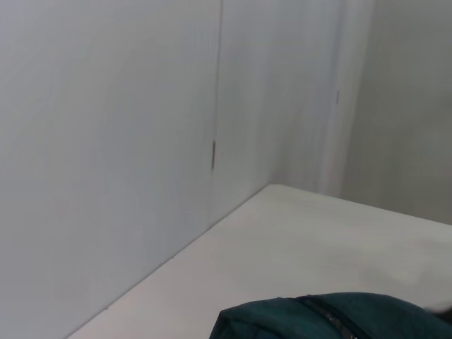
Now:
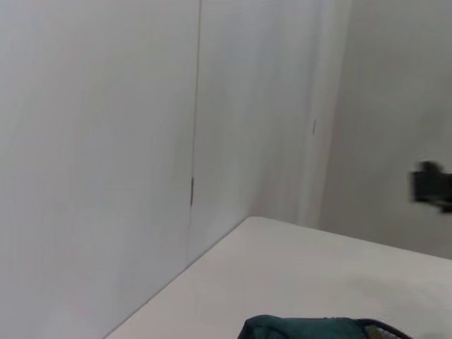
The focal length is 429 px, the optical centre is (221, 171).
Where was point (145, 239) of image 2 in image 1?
[168, 198]
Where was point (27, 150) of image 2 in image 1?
[59, 105]
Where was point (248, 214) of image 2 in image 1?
[269, 180]
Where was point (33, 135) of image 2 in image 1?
[64, 91]
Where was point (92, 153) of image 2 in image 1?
[118, 112]
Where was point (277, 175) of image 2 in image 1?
[299, 144]
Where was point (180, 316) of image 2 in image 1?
[201, 272]
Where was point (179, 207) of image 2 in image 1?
[201, 170]
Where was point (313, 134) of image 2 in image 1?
[336, 104]
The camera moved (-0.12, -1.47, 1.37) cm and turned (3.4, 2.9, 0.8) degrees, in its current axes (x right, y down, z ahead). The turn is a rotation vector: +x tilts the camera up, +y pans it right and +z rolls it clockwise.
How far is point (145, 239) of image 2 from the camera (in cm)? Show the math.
Same point in image 1: (168, 198)
Lens distortion: small
With the camera's turn undone = (168, 198) rotated by (-3.4, -2.9, -0.8) degrees = (146, 225)
Disparity in y = 225 - 239 = -14 px
Pixels from centre = 225 - 171 = 54 px
Depth = (focal length * move down - pixels from centre * move ahead) / disparity = (429 * (-1.47) - 54 * 1.37) / (-14) = (-630.63 - 73.98) / (-14) = -704.61 / (-14) = 50.3 cm
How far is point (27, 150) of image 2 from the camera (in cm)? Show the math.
Same point in image 1: (59, 105)
Lens distortion: small
With the camera's turn undone = (59, 105) rotated by (-3.4, -2.9, -0.8) degrees = (34, 132)
Disparity in y = 132 - 150 = -18 px
Pixels from centre = 132 - 171 = -39 px
Depth = (focal length * move down - pixels from centre * move ahead) / disparity = (429 * (-1.47) - (-39) * 1.37) / (-18) = (-630.63 - (-53.43)) / (-18) = -577.2 / (-18) = 32.1 cm
